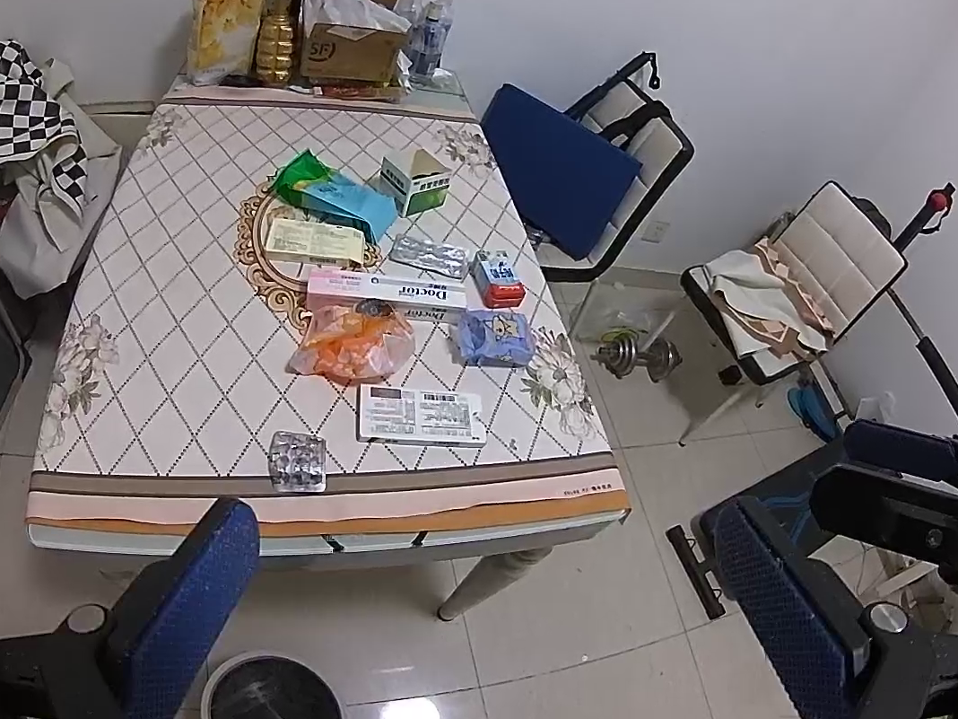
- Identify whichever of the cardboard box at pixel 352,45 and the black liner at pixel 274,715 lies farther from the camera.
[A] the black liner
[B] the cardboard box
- B
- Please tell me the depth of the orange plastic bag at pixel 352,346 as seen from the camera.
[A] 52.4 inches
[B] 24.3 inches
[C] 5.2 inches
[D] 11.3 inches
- B
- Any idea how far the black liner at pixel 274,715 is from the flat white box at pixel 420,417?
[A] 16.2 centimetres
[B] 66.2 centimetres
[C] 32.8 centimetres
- B
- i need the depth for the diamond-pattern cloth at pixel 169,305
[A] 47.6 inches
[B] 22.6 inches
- B
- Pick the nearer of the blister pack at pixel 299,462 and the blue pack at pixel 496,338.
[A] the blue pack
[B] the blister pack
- B
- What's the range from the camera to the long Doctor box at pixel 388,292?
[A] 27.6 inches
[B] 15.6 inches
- A
